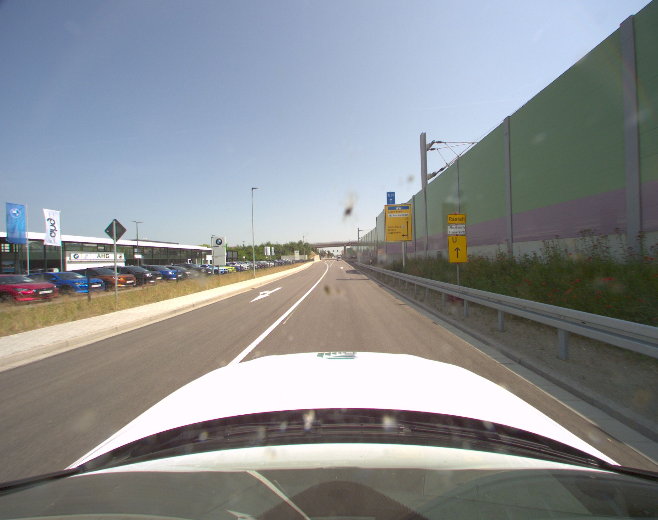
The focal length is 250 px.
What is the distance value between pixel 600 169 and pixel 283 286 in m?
14.1

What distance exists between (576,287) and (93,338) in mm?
10846

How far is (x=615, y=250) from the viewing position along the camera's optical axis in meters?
5.67

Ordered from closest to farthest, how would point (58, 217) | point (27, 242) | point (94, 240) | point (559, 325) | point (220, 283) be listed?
point (559, 325) < point (220, 283) < point (27, 242) < point (58, 217) < point (94, 240)

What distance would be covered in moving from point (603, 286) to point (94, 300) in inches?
503

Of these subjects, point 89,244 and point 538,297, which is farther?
point 89,244

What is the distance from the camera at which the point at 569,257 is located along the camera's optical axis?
576 cm

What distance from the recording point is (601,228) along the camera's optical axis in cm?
595

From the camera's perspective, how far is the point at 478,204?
36.2ft

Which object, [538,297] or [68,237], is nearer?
[538,297]

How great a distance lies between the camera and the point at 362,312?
727 centimetres

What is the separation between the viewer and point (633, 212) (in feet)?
17.3

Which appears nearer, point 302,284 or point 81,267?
point 302,284

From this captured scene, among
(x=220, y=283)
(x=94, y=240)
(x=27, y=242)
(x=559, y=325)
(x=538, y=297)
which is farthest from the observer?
(x=94, y=240)

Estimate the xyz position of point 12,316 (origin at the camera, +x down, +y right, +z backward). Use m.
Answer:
(1.39, -7.85, -6.01)

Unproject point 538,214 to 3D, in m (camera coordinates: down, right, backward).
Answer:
(-1.39, 6.49, -7.82)

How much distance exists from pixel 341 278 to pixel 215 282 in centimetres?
886

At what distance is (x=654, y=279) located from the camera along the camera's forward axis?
14.0 ft

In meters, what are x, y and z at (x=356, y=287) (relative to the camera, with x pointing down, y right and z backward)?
(1.57, 1.25, -13.48)

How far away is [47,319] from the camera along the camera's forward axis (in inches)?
255

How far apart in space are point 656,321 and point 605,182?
12.4 ft

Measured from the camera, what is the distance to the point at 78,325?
21.0ft

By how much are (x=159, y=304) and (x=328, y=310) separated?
21.9ft
